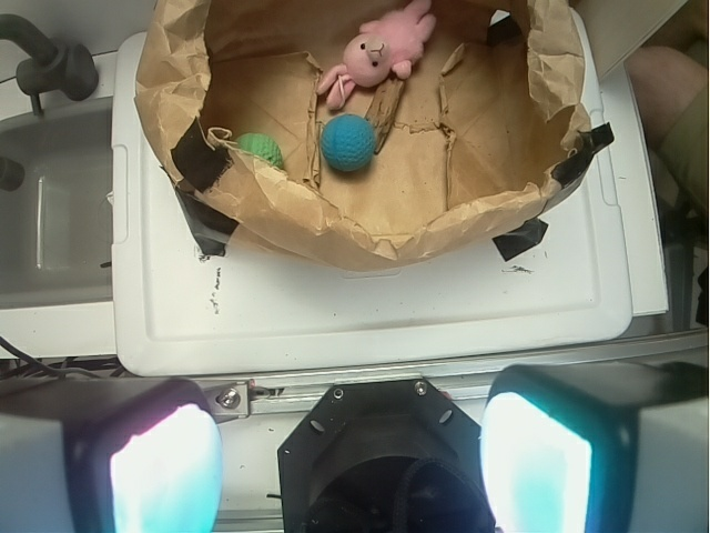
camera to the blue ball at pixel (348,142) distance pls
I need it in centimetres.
25.0 cm
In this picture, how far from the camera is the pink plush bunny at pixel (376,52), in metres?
0.252 m
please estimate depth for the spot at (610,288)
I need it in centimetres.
27.6 cm
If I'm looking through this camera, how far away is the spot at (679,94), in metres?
0.446 m
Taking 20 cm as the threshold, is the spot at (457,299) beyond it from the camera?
yep
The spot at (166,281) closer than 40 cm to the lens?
yep
